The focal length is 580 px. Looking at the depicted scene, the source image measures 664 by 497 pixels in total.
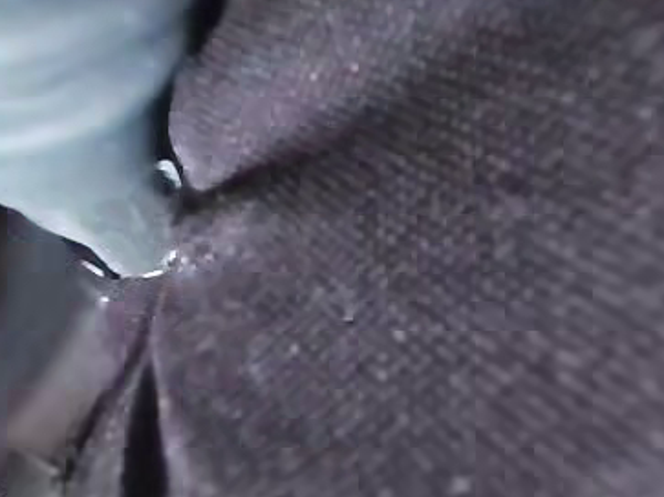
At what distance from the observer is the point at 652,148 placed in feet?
0.201

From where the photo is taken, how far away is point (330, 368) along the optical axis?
0.247ft

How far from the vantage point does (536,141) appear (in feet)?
0.217

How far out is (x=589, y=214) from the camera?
6.4 centimetres

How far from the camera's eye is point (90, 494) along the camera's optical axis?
0.084 m

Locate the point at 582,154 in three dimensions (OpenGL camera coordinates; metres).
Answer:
(0.028, 0.011, -0.064)

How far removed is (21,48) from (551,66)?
0.215ft

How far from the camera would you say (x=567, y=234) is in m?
0.064

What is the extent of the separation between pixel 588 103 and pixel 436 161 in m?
0.018

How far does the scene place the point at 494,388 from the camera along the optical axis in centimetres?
6.7

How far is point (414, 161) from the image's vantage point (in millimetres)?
72

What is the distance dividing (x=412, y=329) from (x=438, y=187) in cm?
1.8

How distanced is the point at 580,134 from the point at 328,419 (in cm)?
4.6

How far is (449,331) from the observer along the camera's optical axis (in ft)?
0.230

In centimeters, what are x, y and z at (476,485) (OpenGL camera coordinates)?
(1.6, -2.6, -6.7)

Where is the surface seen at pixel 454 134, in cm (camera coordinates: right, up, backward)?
(1.5, 1.4, -7.0)
